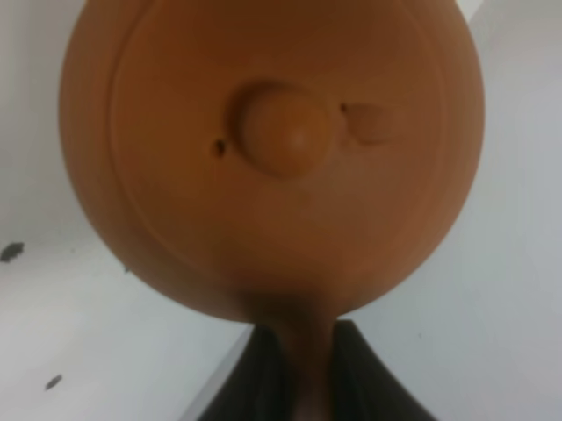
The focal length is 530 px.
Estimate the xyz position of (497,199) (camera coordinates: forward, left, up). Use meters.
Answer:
(0.405, -0.166, 0.011)

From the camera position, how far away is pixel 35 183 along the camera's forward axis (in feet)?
0.616

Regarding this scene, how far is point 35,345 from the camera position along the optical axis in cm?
24.9

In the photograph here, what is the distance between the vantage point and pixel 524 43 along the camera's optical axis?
393 mm

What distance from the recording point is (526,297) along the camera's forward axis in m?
0.411

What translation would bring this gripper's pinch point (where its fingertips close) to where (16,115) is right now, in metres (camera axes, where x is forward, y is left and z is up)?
(0.045, 0.086, 0.061)

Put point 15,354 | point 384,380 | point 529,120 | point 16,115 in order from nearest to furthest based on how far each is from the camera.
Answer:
1. point 384,380
2. point 16,115
3. point 15,354
4. point 529,120

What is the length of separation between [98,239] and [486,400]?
0.346m

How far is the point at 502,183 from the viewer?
403 millimetres

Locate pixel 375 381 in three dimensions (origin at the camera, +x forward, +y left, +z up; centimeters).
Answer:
(8.9, -1.6, -2.8)

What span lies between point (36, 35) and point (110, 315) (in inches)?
6.66

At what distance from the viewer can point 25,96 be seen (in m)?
0.163

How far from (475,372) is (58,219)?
35.3 cm

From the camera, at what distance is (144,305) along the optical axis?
307 mm

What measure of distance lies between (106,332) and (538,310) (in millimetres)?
318

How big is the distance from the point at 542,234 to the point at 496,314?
0.234 feet

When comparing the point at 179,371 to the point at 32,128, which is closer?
the point at 32,128

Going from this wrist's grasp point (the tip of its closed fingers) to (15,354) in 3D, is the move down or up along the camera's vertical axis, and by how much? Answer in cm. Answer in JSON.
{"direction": "down", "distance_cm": 3.3}

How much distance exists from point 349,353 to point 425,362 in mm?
363

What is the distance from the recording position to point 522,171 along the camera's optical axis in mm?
398

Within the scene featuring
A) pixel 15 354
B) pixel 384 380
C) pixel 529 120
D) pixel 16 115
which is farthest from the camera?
pixel 529 120

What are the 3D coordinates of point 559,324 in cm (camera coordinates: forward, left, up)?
(41.2, -21.7, -8.5)

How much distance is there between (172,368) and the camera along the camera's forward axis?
0.403 m

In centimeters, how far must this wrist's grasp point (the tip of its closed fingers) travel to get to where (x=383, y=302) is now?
33.2

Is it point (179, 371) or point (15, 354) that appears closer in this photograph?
point (15, 354)

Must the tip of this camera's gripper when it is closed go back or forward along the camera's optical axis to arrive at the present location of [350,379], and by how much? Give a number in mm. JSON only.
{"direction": "back", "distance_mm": 29}

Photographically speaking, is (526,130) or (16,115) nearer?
(16,115)
